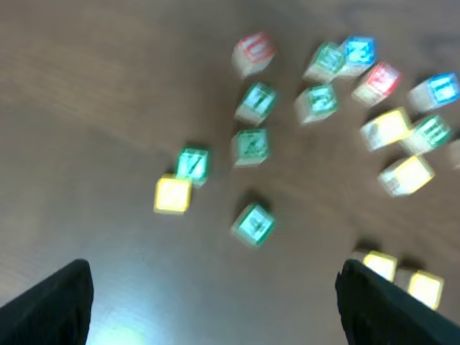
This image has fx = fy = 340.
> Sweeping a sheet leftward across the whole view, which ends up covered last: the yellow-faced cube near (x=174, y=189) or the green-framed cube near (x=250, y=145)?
the yellow-faced cube
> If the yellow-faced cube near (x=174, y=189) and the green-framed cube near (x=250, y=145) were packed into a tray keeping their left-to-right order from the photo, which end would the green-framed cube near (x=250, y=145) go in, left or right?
right
